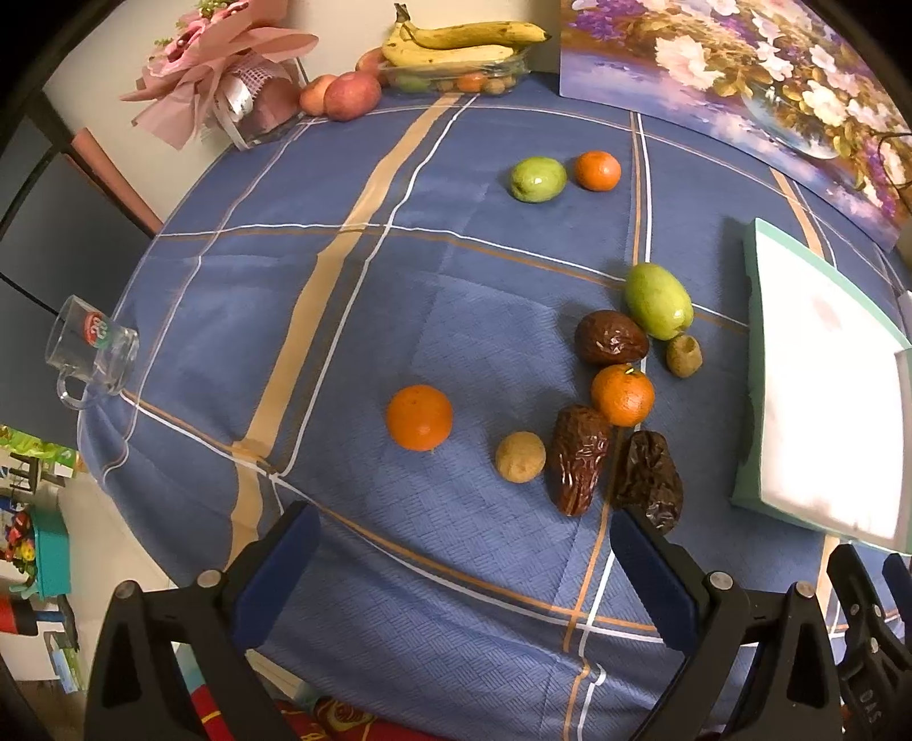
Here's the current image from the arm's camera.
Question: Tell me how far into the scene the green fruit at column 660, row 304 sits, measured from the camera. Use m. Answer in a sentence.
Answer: The range from the camera to the green fruit at column 660, row 304 is 0.172 m.

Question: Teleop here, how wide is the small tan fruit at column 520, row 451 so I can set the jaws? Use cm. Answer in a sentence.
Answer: To grasp the small tan fruit at column 520, row 451, the gripper must open about 2.6 cm.

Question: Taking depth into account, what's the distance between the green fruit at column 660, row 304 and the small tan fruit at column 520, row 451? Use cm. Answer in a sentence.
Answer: distance from the green fruit at column 660, row 304 to the small tan fruit at column 520, row 451 is roughly 11.7 cm

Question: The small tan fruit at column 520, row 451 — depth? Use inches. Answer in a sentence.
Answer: Measured from the camera, the small tan fruit at column 520, row 451 is 6.8 in away.

